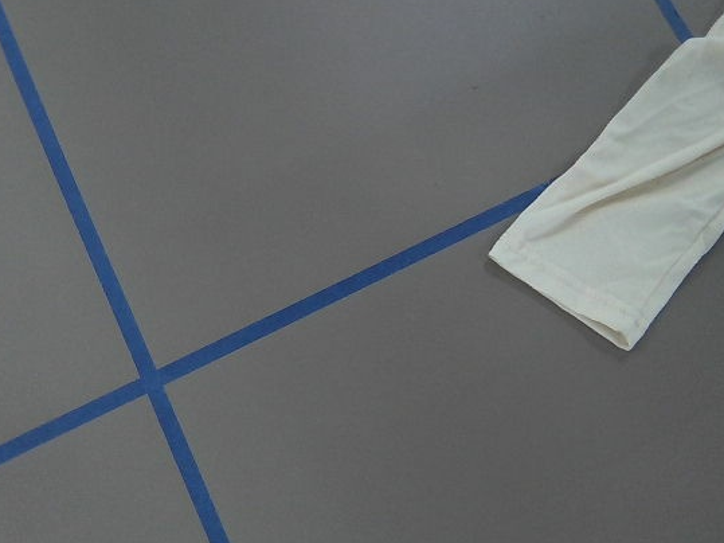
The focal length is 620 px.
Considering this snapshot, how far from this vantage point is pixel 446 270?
0.380 meters

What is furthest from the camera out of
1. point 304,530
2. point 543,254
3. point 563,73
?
point 563,73

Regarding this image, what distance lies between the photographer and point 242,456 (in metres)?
0.357

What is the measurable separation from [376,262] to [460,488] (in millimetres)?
138

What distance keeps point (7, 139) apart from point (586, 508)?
0.412 m

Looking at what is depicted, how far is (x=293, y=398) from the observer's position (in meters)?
0.364

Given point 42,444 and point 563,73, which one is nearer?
point 42,444

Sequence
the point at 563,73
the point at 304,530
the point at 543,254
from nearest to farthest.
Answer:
the point at 304,530, the point at 543,254, the point at 563,73

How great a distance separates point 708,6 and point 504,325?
0.260m

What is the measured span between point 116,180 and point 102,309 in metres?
0.080

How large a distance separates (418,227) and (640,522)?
21.0 cm

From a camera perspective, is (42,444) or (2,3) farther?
(2,3)

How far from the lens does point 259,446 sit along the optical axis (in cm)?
35.9

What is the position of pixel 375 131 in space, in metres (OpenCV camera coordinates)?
(0.008, -0.089, 0.394)

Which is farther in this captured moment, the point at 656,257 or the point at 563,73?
the point at 563,73

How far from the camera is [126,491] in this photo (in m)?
0.352

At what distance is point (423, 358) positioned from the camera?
370 mm

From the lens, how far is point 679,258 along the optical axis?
381mm

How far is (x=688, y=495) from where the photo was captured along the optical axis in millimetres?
363

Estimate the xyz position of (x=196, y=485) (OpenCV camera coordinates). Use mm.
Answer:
(-93, 121, 354)

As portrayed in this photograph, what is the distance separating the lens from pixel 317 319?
1.222 feet

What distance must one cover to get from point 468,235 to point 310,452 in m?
0.159

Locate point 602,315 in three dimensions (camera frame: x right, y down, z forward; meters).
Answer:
(0.143, 0.026, 0.375)
